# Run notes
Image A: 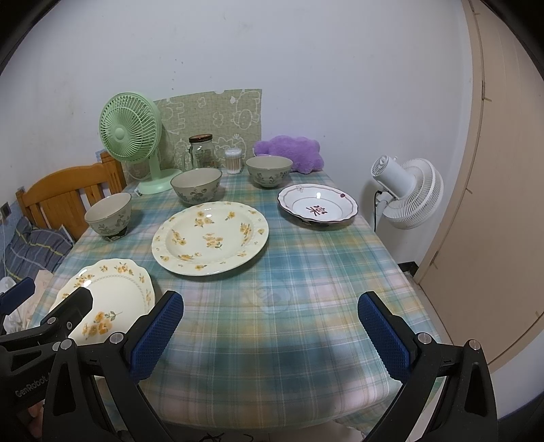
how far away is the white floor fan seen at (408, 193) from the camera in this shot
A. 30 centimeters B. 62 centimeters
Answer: B.
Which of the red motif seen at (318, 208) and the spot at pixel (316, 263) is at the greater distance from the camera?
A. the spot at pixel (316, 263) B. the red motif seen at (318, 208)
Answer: B.
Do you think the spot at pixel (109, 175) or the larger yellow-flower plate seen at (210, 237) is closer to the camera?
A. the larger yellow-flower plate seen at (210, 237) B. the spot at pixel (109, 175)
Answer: A.
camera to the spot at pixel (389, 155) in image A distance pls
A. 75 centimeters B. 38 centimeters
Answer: A.
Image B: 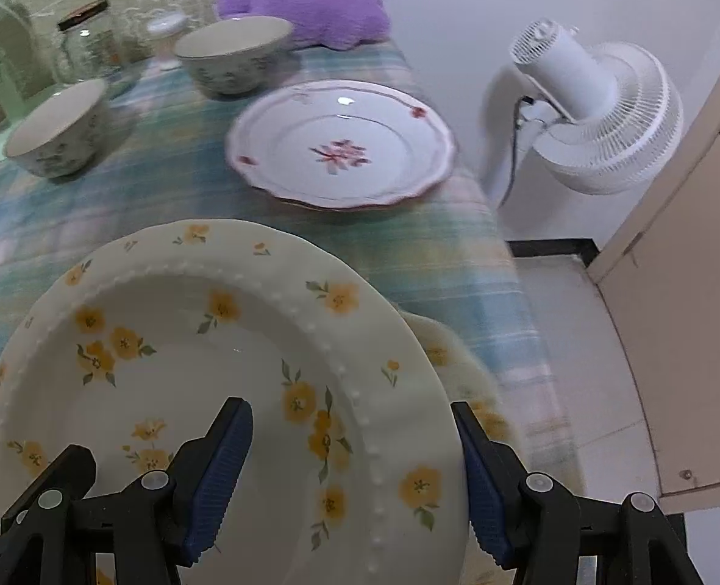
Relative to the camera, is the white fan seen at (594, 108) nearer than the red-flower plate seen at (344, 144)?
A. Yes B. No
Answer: B.
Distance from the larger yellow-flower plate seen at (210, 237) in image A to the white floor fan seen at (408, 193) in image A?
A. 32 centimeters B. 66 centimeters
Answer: B.
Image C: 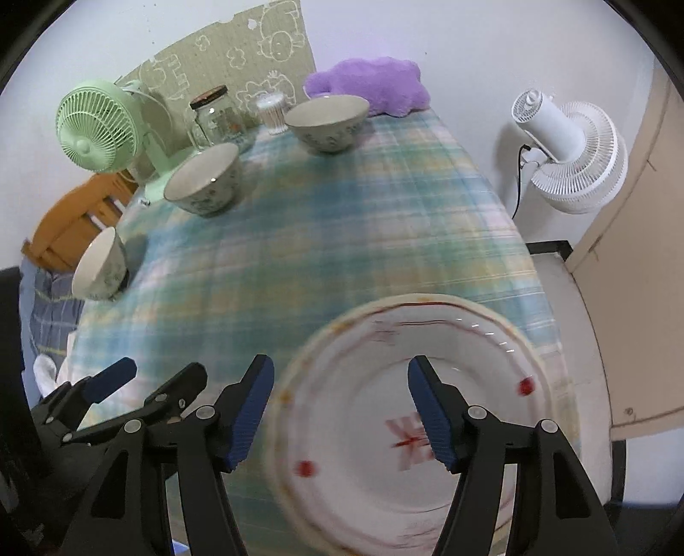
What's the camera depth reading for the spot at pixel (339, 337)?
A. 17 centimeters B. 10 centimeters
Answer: A.
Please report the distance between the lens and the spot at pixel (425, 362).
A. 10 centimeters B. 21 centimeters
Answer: A.
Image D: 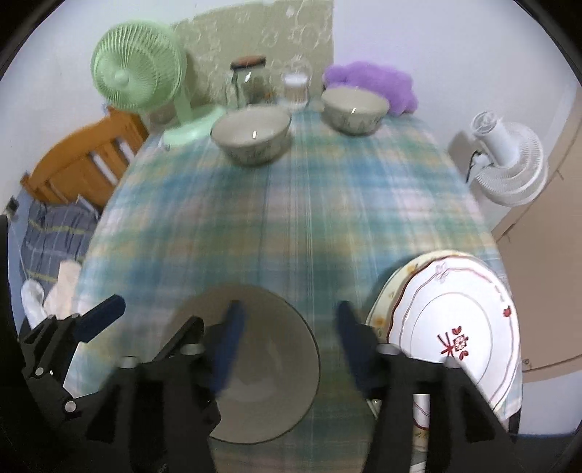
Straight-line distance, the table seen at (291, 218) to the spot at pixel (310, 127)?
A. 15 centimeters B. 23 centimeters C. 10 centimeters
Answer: B.
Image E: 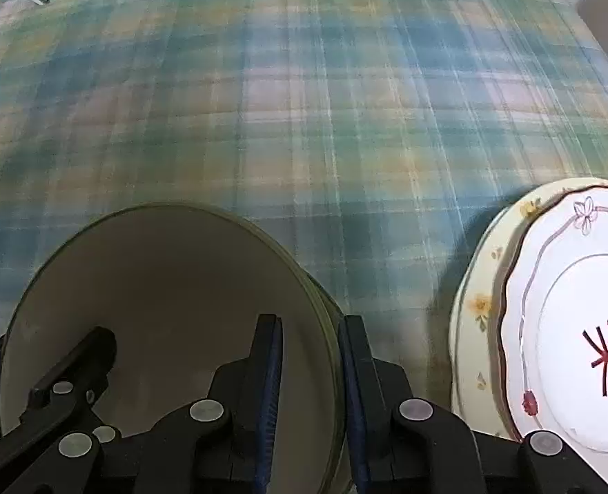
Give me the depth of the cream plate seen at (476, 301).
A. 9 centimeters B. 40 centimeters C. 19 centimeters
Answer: C.
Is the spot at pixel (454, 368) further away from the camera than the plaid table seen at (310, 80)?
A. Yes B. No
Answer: B.
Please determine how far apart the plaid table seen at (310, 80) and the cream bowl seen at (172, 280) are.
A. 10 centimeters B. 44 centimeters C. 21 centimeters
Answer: C.
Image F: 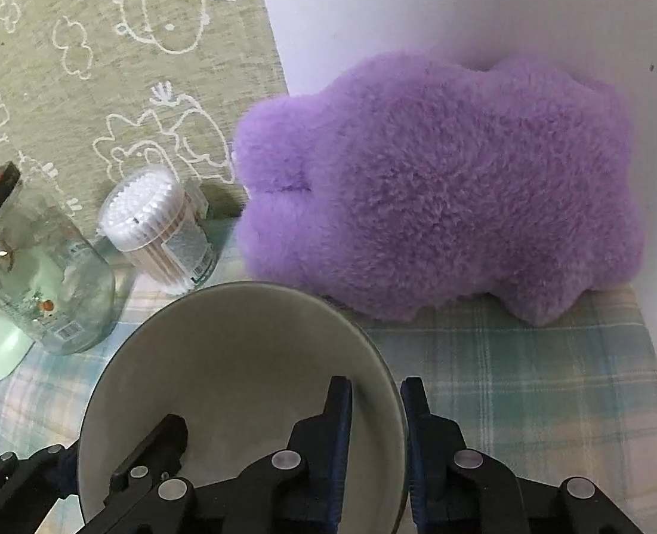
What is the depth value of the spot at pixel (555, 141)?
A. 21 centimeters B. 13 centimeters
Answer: B.
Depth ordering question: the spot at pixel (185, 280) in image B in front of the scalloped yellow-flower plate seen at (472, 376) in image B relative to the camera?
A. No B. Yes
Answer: B.
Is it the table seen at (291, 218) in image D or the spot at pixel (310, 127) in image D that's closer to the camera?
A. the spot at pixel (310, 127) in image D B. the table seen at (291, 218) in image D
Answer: B.
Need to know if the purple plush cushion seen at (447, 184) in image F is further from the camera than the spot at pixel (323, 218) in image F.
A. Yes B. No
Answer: B.
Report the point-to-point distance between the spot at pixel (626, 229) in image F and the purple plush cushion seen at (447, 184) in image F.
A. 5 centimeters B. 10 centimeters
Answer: B.
